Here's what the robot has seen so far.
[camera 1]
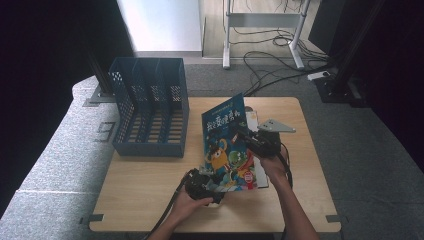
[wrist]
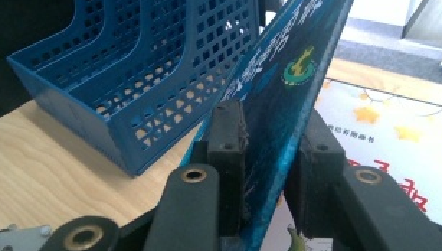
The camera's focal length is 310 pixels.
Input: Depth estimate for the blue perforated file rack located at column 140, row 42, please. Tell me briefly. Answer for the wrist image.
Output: 0.401 m, roughly.
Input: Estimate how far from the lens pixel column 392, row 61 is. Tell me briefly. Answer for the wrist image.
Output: I'd say 1.476 m.
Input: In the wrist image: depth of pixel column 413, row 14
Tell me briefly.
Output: The camera is 1.659 m from pixel column 413, row 14.
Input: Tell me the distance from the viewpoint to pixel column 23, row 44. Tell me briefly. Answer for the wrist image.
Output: It's about 1.122 m away.
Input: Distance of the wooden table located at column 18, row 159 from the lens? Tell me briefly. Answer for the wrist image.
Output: Roughly 0.420 m from the viewpoint.
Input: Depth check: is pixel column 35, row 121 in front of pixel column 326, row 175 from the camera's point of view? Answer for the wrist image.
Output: no
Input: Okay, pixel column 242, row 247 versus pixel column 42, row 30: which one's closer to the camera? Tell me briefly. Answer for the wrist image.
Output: Pixel column 242, row 247, by the look of it.
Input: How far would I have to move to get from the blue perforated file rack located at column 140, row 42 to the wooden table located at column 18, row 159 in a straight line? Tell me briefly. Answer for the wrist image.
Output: Roughly 0.220 m in a straight line.
